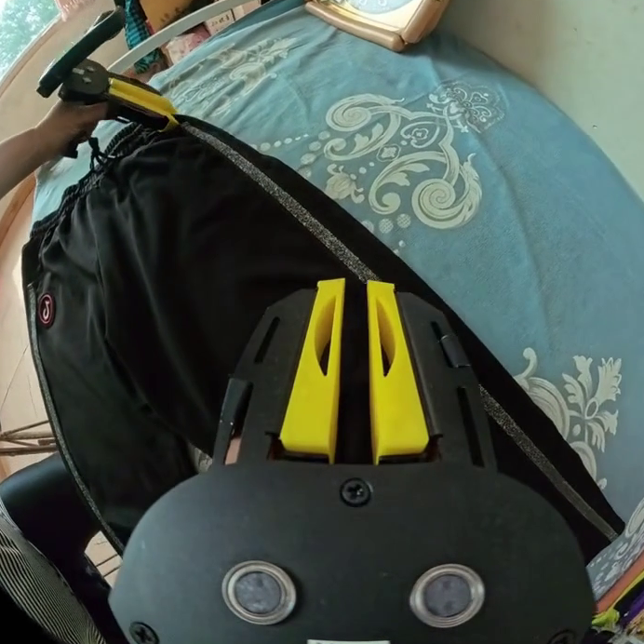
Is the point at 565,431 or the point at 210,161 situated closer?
the point at 565,431

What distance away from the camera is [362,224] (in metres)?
0.300

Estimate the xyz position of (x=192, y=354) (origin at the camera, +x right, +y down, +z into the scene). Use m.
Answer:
(-0.164, 0.043, 0.311)

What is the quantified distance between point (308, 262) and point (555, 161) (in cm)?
44.5

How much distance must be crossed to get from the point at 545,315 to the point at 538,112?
0.416 m

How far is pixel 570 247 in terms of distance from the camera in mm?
251

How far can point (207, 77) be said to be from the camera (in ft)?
1.350

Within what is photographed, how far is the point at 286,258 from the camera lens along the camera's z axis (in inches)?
12.11

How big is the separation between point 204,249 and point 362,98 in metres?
0.363

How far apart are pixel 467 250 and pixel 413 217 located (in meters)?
0.081

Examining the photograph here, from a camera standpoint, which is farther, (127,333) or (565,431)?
(127,333)

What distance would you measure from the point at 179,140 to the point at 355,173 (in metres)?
0.322

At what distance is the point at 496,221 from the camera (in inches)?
10.91

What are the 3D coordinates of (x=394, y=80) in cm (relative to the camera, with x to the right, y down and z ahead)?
(12.0, -44.1, 33.6)

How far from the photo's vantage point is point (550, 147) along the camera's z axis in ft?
0.879

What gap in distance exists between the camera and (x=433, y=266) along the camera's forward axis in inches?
11.32

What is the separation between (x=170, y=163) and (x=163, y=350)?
1.001 feet

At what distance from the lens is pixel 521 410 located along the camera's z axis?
0.242 meters

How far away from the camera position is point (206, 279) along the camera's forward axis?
321mm

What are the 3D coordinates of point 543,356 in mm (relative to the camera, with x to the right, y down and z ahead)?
(271, 52, 248)
